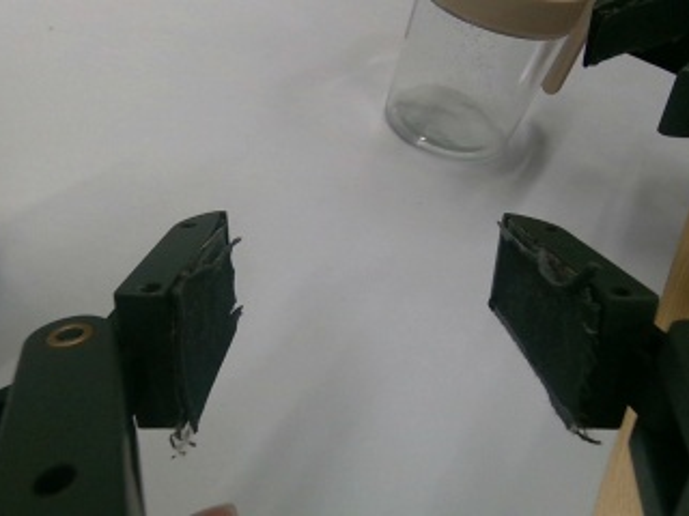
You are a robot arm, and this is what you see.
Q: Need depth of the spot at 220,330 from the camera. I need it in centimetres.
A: 9.0
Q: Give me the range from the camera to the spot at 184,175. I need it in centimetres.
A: 22.7
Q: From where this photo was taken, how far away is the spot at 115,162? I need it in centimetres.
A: 22.4
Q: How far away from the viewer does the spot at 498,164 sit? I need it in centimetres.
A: 27.9
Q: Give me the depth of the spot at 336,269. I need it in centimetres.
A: 20.7
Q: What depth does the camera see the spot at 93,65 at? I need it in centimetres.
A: 27.0
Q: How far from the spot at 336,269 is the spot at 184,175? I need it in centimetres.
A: 9.0
